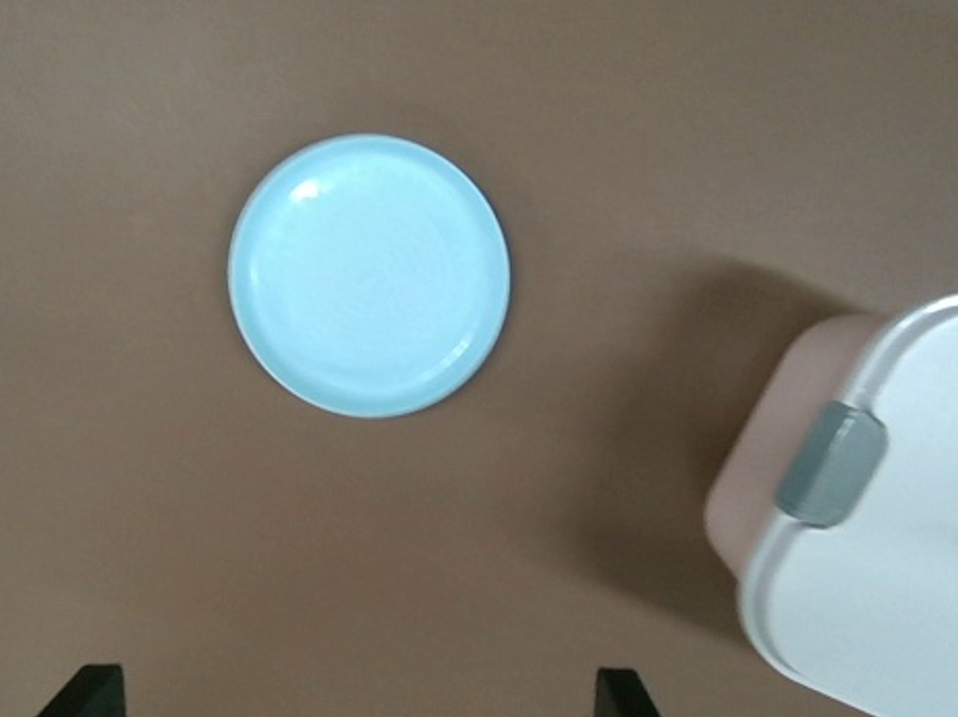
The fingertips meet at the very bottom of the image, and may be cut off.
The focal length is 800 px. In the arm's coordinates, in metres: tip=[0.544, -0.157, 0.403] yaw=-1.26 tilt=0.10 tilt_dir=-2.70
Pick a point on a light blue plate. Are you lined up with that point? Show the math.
Light blue plate: at (369, 253)
Going straight down, the gripper lands at: (387, 395)
Error right in the image ≈ -0.011 m
Error up in the image ≈ 0.098 m
Image right, in the arm's axes = (cos(yaw), sin(yaw)) = (cos(-1.26), sin(-1.26)) = (0.306, -0.952)
Image up, in the arm's axes = (-sin(yaw), cos(yaw)) = (0.952, 0.306)
Move = error right * image right + error up * image up = -0.011 * (0.306, -0.952) + 0.098 * (0.952, 0.306) = (0.090, 0.040) m
Target = tip + move = (0.544, -0.157) + (0.090, 0.040) = (0.634, -0.117) m
Length of the move = sqrt(0.090^2 + 0.040^2) = 0.098 m
Lined up (within 0.02 m)? 0.098 >= 0.02, so no
